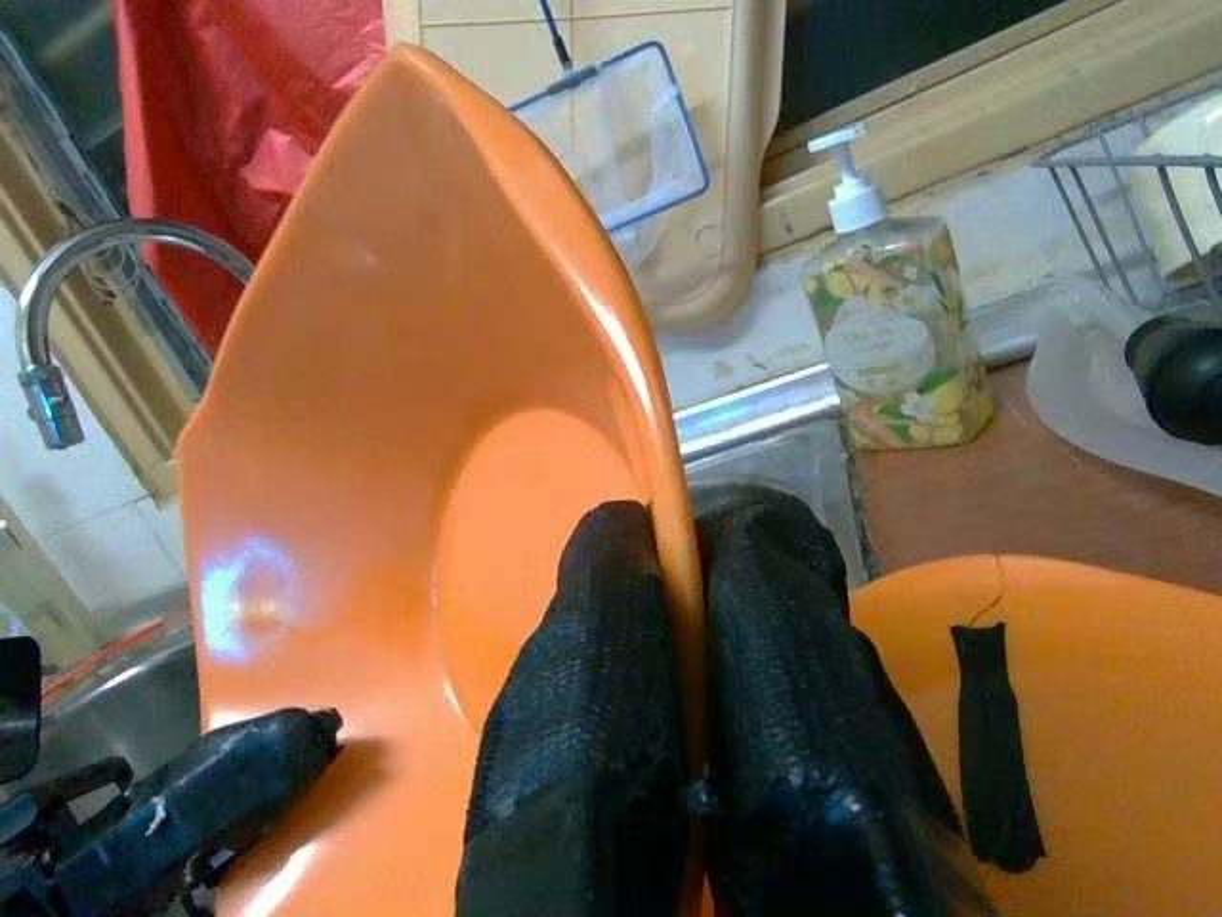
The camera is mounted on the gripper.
<question>Can you estimate how wide the black strip actually is, in cm? No need to be exact. Just the number.</question>
<answer>2</answer>
<question>At what distance from the camera does the black strip appear, in cm? No need to be exact. Just the number.</question>
<answer>24</answer>
